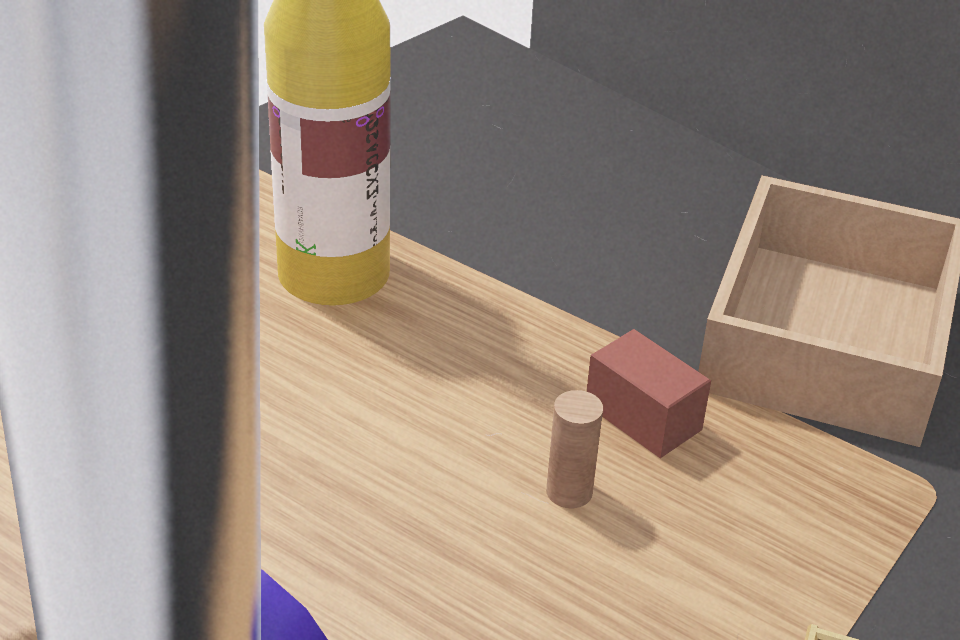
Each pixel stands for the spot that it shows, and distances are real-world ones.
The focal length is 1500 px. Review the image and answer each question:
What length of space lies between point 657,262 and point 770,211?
3.34 inches

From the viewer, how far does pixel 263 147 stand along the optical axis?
1.140 m

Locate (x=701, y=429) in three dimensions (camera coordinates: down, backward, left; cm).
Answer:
(6.6, -91.1, -13.4)

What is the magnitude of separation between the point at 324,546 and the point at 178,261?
449 millimetres

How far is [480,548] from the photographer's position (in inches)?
32.75

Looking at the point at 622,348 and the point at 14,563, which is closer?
the point at 14,563

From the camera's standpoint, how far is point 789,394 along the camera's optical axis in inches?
36.19

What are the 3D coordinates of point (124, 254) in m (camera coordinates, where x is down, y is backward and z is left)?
(-0.017, -0.393, 0.093)

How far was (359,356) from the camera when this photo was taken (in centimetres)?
95.4

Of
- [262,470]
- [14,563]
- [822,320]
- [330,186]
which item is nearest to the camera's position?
[14,563]

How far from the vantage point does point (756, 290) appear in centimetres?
101.9

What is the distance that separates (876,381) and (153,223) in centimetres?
59.8

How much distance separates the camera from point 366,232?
0.967 meters

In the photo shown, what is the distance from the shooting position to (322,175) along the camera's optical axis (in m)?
0.929

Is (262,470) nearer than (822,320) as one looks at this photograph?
Yes

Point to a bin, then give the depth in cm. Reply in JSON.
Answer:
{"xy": [836, 296], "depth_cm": 101.7}

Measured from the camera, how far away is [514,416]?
36.08 inches

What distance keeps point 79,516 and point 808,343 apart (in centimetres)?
53.8
